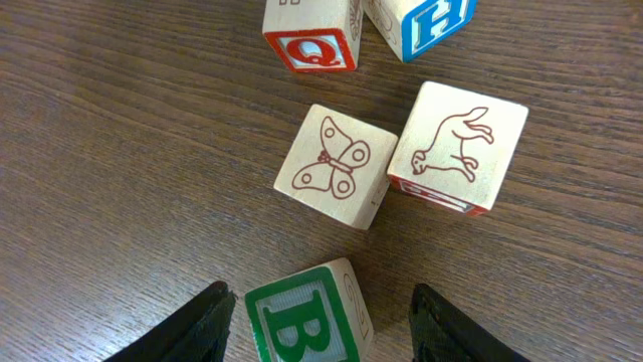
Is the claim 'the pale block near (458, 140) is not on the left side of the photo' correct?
yes
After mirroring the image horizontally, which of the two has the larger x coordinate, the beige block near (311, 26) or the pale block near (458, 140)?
the beige block
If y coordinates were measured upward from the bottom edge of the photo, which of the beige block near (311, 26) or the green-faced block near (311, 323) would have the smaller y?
the green-faced block
